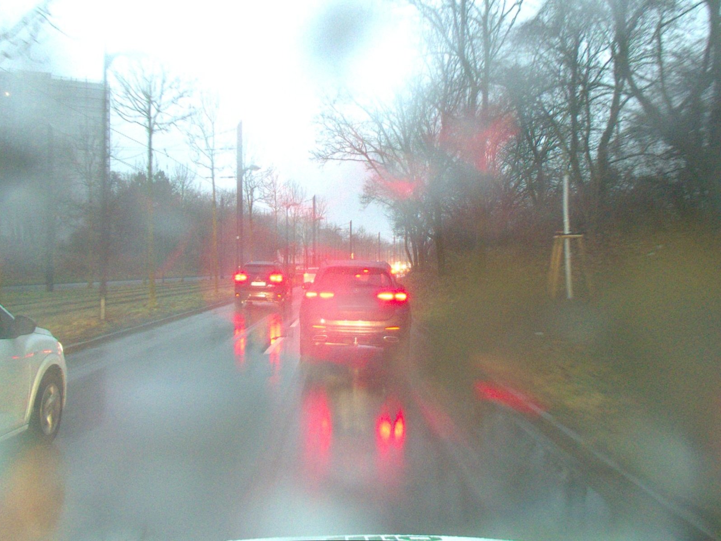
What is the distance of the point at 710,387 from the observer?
7746 mm

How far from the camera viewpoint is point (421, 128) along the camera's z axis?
77.5 ft

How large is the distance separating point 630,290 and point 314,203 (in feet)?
20.0

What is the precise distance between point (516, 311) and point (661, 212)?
13.8ft

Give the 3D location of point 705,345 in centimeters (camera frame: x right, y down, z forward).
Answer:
(452, 94, 962)

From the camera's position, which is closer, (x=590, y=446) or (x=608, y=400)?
(x=590, y=446)

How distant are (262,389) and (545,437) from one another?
5.34 m

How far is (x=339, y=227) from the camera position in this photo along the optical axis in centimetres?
1126

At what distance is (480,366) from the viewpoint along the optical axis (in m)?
10.7

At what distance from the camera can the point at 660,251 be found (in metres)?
15.5

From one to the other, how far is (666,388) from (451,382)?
379 cm

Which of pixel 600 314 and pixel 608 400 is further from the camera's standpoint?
pixel 600 314

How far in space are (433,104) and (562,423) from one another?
1951 cm

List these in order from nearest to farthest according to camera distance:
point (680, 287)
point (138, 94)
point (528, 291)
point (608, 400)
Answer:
point (608, 400) < point (680, 287) < point (528, 291) < point (138, 94)

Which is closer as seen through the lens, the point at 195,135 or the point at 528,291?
the point at 528,291

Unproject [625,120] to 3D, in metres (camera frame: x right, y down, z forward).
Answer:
(4.94, -2.67, 13.66)

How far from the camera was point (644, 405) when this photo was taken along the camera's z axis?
7.02 meters

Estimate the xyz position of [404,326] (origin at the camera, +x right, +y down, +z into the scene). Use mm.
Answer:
(686, 821, 11263)

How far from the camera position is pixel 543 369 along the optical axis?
9.51m

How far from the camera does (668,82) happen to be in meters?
12.4

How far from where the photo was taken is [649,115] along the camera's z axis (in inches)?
523

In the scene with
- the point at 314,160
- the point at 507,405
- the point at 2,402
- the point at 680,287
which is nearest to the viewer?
the point at 2,402

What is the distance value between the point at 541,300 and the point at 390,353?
444cm
